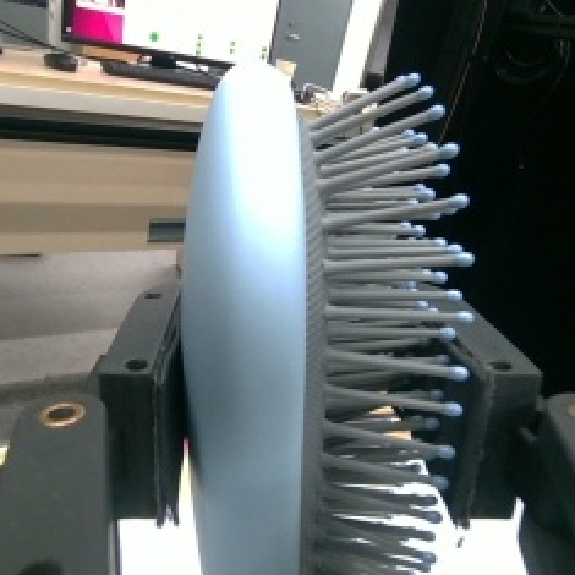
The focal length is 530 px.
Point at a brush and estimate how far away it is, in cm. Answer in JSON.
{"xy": [299, 495], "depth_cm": 7.2}
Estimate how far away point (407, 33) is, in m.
1.165
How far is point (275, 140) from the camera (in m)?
0.077
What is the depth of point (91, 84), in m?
1.156
